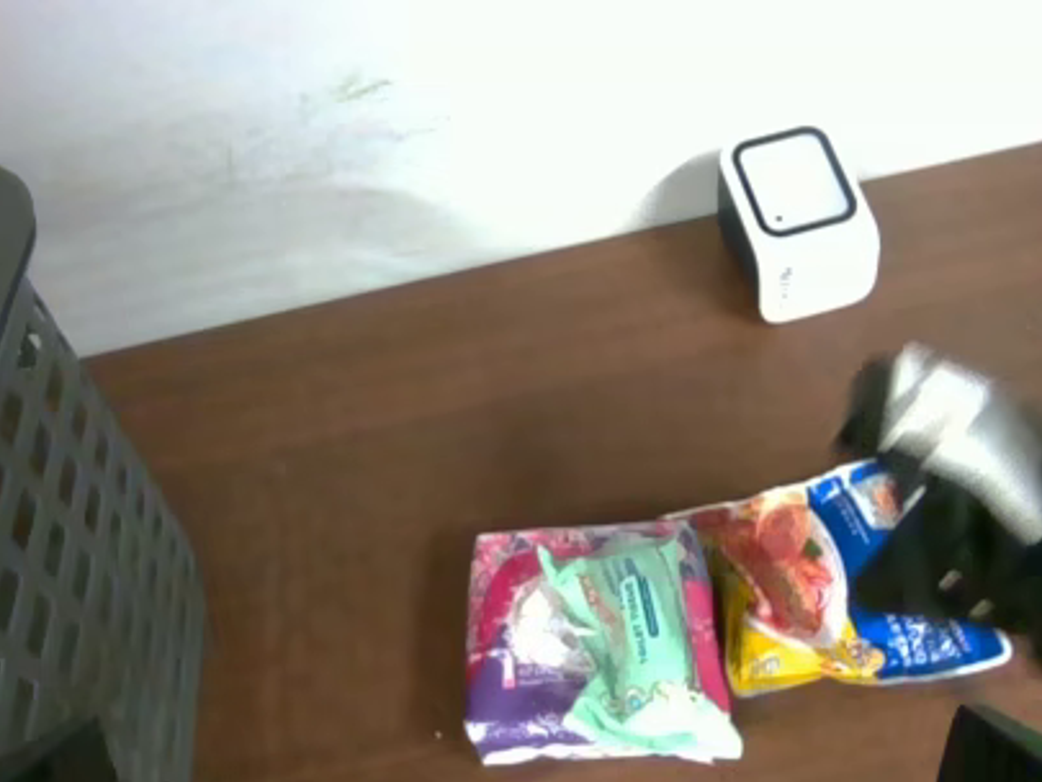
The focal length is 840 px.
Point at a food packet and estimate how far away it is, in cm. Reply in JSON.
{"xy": [793, 538], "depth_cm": 47.6}
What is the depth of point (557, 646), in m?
0.43
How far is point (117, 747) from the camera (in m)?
0.38
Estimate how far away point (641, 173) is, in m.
0.67
